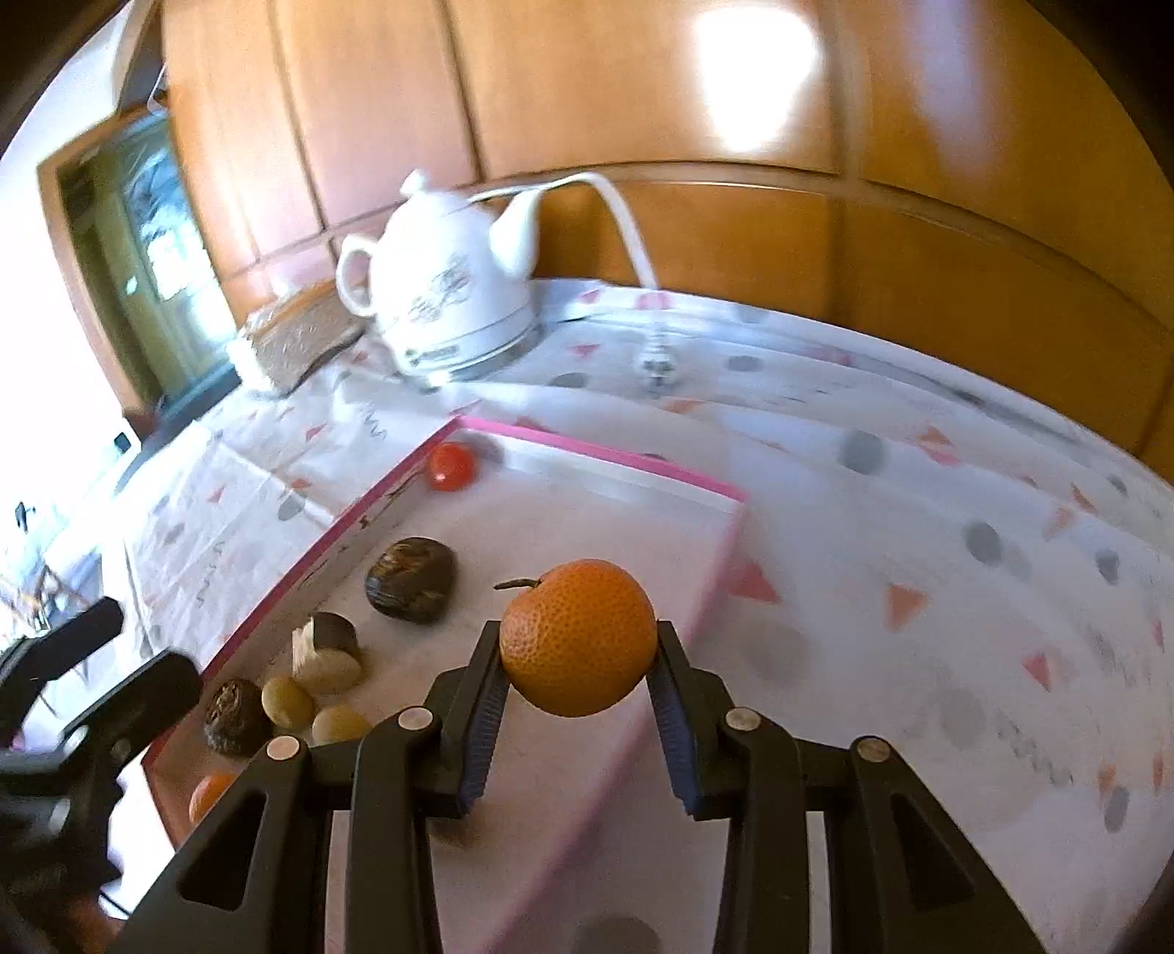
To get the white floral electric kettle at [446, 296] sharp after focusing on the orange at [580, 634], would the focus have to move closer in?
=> No.
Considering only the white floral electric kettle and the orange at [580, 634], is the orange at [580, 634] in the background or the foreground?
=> The foreground.
